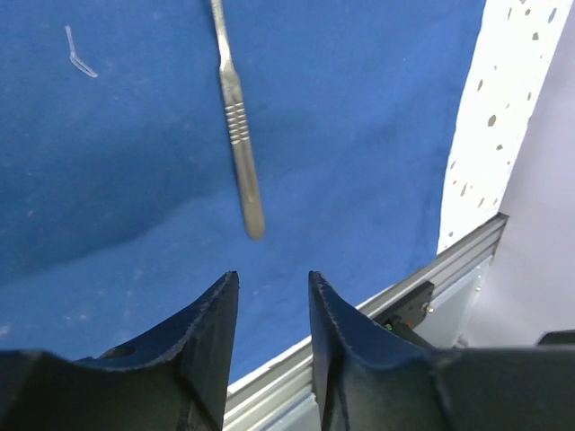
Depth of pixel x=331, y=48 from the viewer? 19.1 cm.
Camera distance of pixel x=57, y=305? 16.1 cm.
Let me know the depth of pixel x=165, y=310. 20.2 cm.
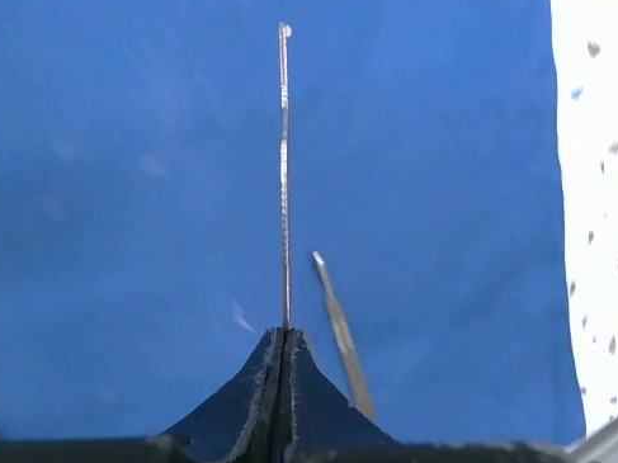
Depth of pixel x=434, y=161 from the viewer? 33.3 cm.
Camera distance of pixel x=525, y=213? 37.9 cm.
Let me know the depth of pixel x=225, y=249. 26.7 cm.
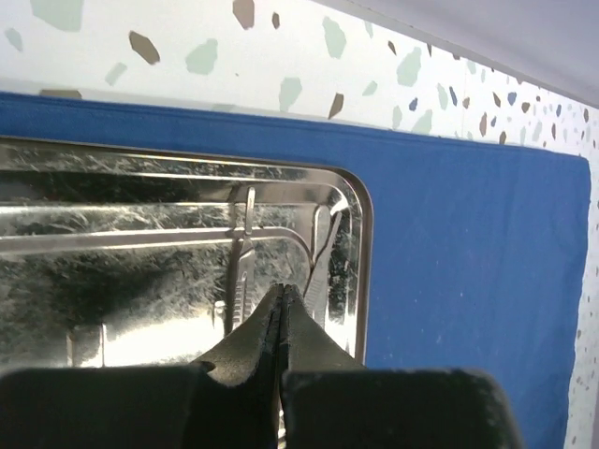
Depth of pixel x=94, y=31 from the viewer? 14.1 cm.
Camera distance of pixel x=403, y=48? 25.1 cm.
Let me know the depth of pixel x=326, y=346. 8.3 cm.
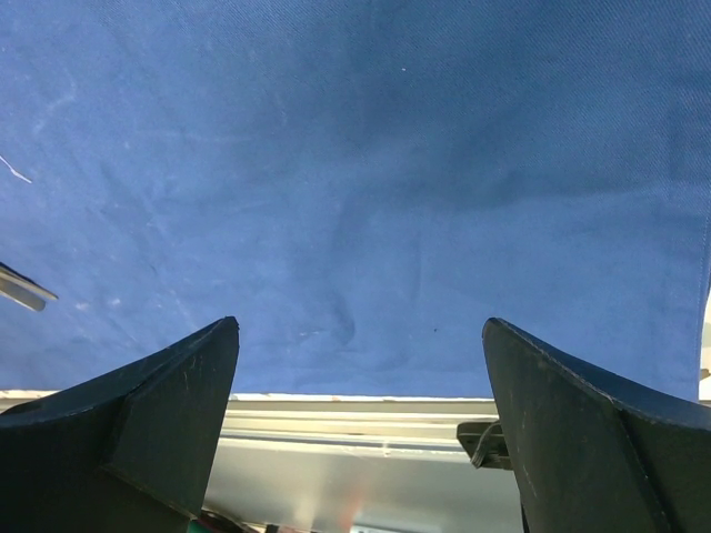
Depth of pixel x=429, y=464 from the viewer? 42.5 cm.
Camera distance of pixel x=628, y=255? 17.7 cm.
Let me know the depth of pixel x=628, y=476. 6.8 cm.
